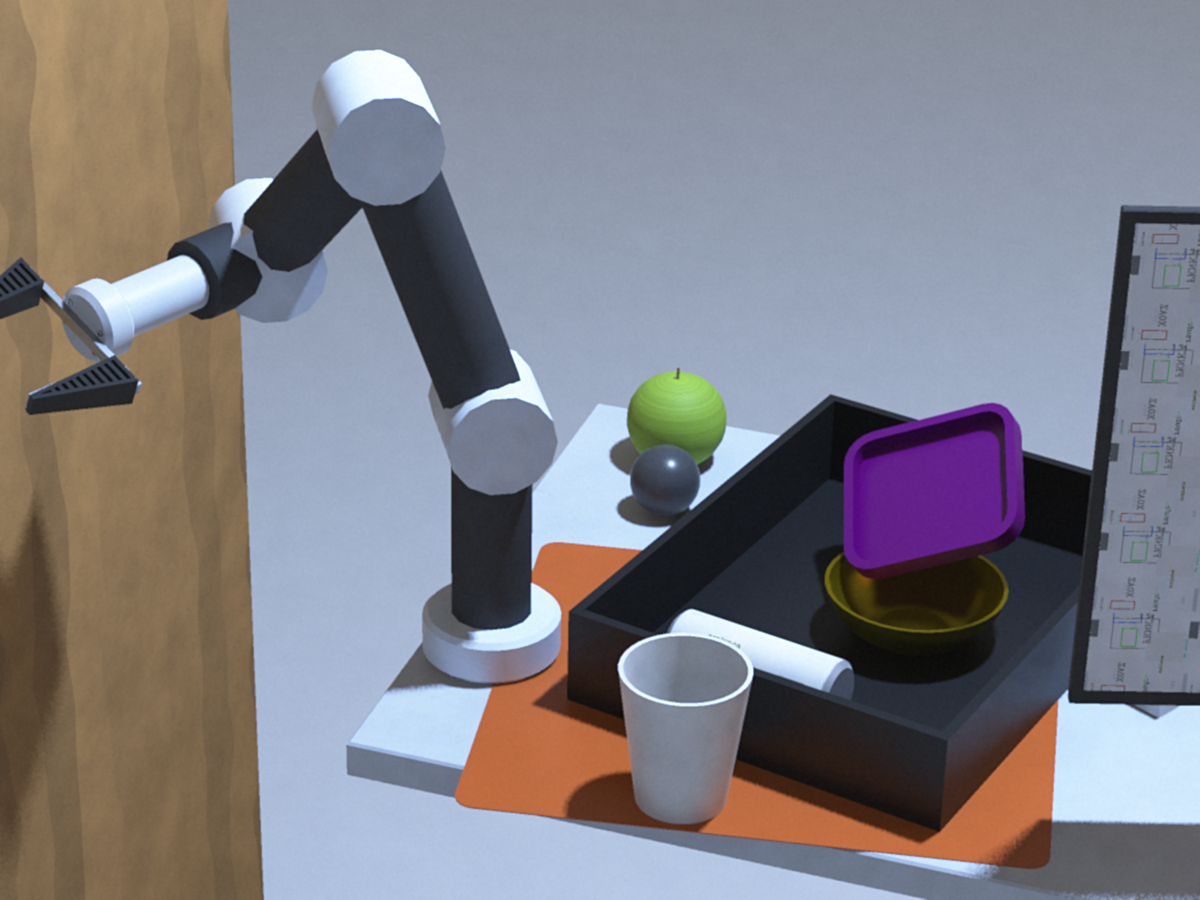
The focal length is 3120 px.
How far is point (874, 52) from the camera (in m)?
5.48
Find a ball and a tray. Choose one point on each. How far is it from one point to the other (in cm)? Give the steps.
Ball: at (665, 480), depth ≈ 246.5 cm
Tray: at (933, 491), depth ≈ 235.6 cm
Difference across the image ≈ 20.0 cm
Depth difference = 246.5 - 235.6 = 10.9 cm
Total distance = √(difference across the image² + depth difference²) = √(20.0² + 10.9²) = 22.8 cm
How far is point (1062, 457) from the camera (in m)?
4.19
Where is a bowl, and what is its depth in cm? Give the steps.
Position in the image: (919, 604)
Edge pixels: (831, 602), (1002, 607)
Apparent size = √((1002 - 831)² + (607 - 602)²) = 171 px
Real size ≈ 13.2 cm
Distance from the camera = focal length · real size / apparent size = 3120 · 13.2 / 171 = 240.8 cm
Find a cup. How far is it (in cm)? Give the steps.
Position in the image: (683, 722)
Edge pixels: (686, 633), (686, 823)
Apparent size = 823 - 633 = 190 px
Real size ≈ 13.0 cm
Distance from the camera = focal length · real size / apparent size = 3120 · 13.0 / 190 = 213.5 cm
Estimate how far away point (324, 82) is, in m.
2.11
